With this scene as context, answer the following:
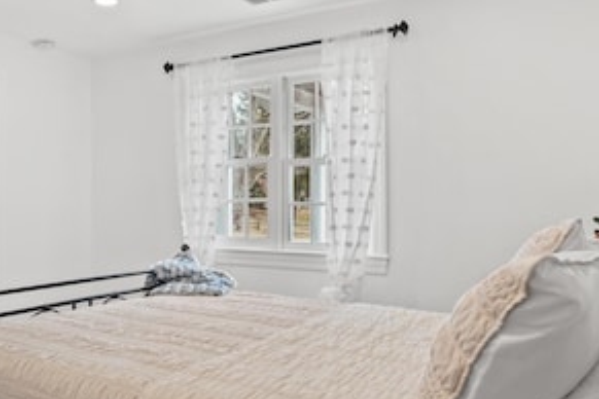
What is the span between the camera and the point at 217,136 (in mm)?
4471

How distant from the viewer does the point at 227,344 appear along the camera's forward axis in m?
2.21

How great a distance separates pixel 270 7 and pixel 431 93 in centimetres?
114

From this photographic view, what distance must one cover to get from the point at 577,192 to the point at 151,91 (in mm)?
3021

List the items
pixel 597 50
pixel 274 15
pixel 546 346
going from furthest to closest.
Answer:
pixel 274 15
pixel 597 50
pixel 546 346

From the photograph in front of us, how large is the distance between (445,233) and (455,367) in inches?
103

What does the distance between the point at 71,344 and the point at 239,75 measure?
284 centimetres

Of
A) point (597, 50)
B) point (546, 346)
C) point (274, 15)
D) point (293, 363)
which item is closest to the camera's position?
point (546, 346)

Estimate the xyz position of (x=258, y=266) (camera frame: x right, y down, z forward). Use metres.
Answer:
(-0.31, 0.48, 4.40)

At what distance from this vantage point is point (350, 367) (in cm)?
195

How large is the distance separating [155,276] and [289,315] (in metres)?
1.07

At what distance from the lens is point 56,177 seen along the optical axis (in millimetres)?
4791

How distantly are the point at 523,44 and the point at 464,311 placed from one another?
2726 mm

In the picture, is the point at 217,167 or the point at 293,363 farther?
the point at 217,167

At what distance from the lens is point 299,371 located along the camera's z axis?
6.14 feet

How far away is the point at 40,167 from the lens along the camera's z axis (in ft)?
15.2

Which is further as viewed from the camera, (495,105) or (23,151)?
(23,151)

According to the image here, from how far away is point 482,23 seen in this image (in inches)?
149

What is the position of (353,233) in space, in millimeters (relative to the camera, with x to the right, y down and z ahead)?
(299, 214, 3928)

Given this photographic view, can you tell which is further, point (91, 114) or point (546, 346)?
point (91, 114)

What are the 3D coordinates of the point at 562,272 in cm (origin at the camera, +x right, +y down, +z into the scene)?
(48, 14, 126)

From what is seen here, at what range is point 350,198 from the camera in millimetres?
3925

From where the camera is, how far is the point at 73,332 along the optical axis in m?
2.21
